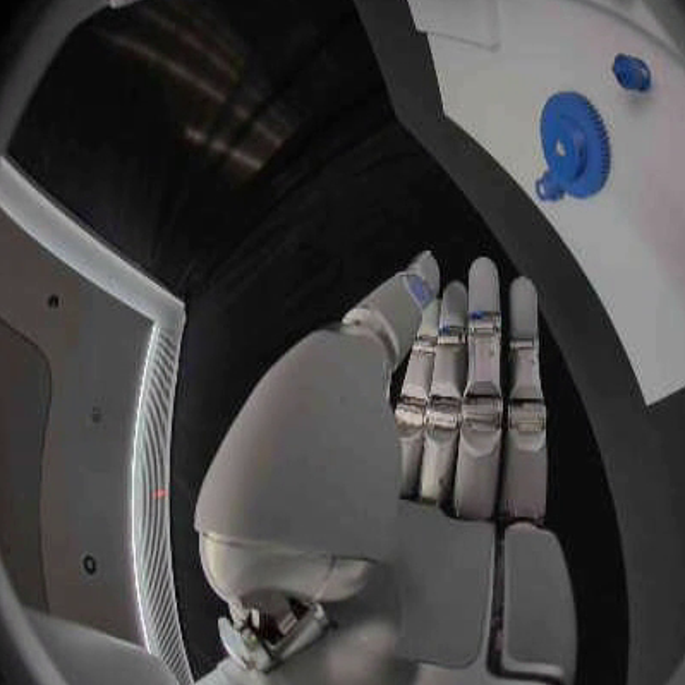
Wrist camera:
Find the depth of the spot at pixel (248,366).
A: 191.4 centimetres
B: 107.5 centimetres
B: 107.5 centimetres
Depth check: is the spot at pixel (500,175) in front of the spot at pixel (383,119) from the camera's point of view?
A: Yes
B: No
A: Yes
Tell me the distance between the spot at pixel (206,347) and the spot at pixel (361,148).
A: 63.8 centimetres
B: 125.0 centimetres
B: 125.0 centimetres
